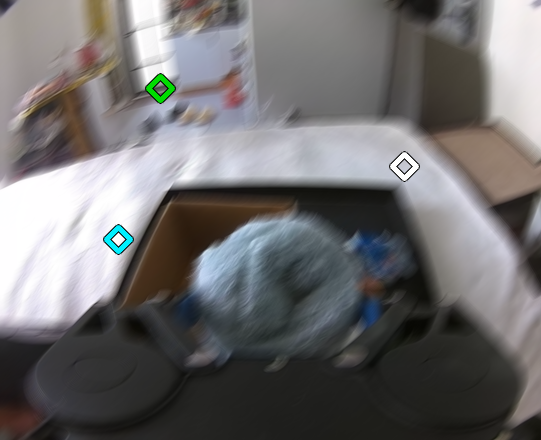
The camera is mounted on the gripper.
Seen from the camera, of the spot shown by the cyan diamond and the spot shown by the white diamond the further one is the spot shown by the white diamond.
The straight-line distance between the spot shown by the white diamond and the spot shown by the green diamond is 2.96 meters.
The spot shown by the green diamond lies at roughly 2.44 meters from the camera.
